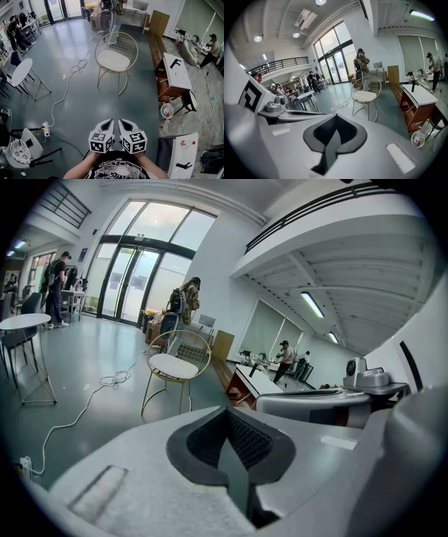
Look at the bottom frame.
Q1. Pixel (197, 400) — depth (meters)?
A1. 1.14 m.

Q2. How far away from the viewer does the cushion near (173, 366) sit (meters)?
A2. 0.76 m.

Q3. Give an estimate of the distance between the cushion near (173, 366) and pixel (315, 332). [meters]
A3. 6.38 m.

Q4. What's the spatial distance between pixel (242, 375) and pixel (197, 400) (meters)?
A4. 0.60 m.

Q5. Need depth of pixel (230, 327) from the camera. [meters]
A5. 3.22 m.

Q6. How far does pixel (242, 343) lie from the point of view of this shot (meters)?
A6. 3.66 m.

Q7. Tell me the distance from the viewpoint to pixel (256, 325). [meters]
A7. 3.55 m.

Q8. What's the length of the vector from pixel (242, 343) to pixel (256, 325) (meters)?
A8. 0.79 m.

